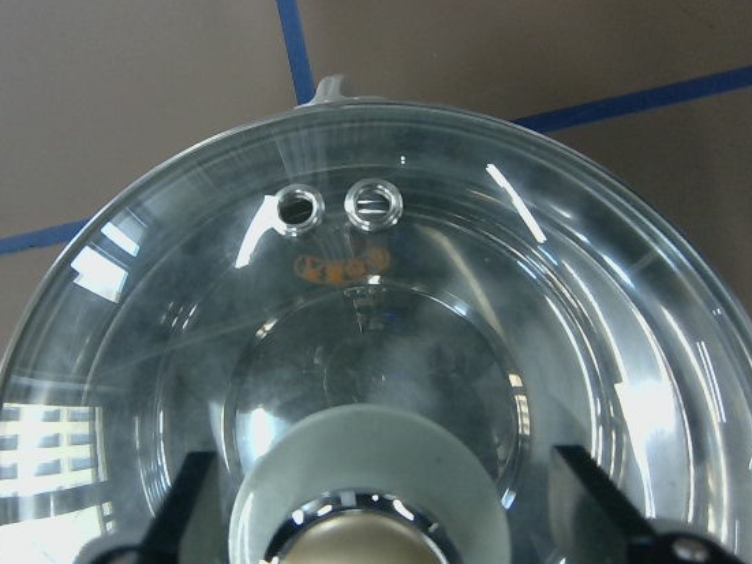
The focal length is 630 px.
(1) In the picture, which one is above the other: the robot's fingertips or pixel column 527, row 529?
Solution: the robot's fingertips
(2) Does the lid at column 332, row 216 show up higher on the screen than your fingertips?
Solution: yes
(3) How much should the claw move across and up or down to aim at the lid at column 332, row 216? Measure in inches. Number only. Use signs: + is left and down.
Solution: (0.5, -2.4)
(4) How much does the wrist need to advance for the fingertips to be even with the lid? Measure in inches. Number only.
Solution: 2.5
